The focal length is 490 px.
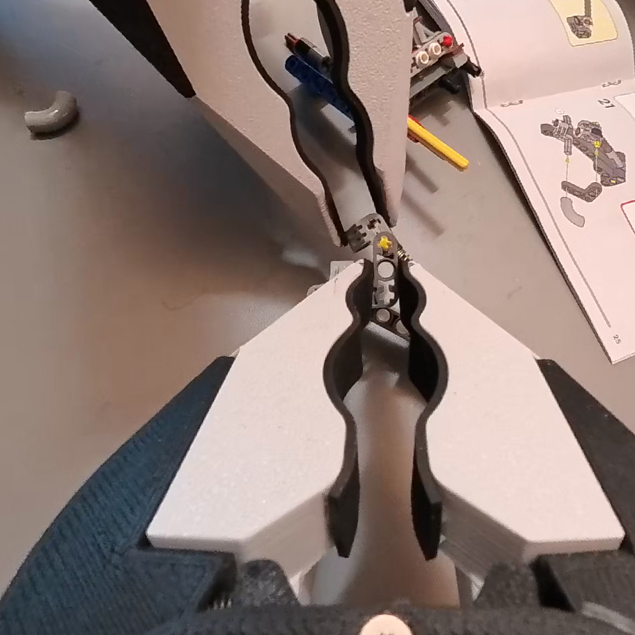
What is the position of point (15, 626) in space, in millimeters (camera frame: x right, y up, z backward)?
(-33, -35, -61)

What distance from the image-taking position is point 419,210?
20.7 cm

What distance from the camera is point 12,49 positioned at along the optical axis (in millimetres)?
227

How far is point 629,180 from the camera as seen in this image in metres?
0.213

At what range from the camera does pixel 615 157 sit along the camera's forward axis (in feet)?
0.707

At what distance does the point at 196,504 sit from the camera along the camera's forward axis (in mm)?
71

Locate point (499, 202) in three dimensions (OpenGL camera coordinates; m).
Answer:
(0.085, 0.053, -0.210)

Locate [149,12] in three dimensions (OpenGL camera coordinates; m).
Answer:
(-0.040, 0.076, -0.127)

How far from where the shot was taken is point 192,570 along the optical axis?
0.063 meters

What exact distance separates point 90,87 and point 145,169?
4.8 centimetres

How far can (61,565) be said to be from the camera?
2.61 inches

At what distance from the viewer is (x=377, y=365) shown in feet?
0.595

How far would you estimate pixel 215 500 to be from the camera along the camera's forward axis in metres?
0.071
